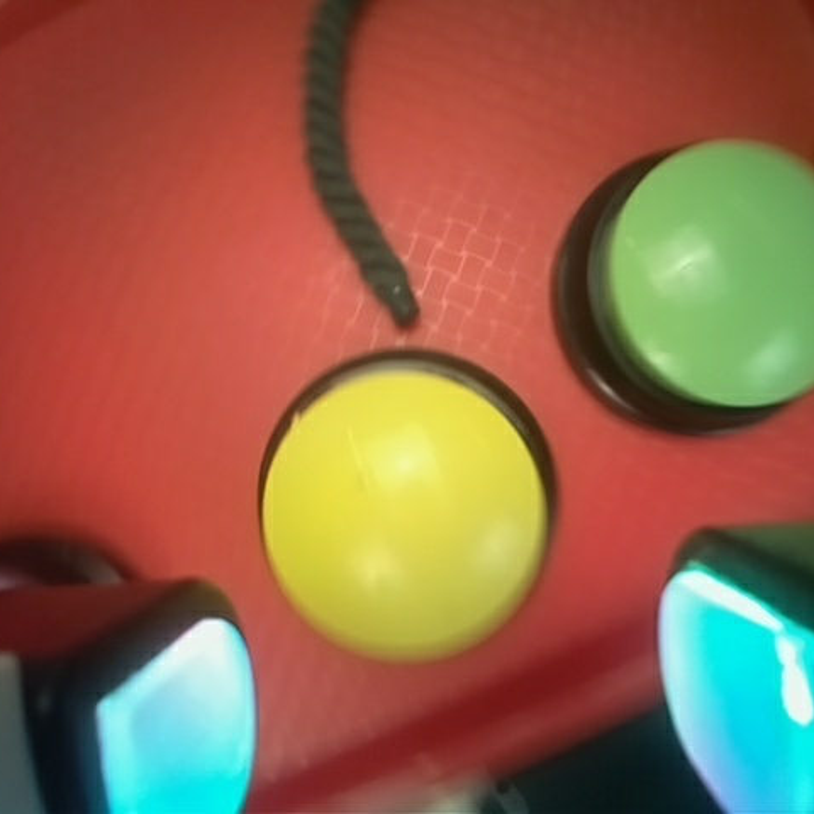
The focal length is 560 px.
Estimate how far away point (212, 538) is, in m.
0.169
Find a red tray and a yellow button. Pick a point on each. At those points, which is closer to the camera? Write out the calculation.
Red tray: pixel (153, 280), depth ≈ 17.2 cm
Yellow button: pixel (406, 507), depth ≈ 13.3 cm
Depths: 13.3 < 17.2
Answer: yellow button
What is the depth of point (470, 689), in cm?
16.8
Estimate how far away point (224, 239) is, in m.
0.173
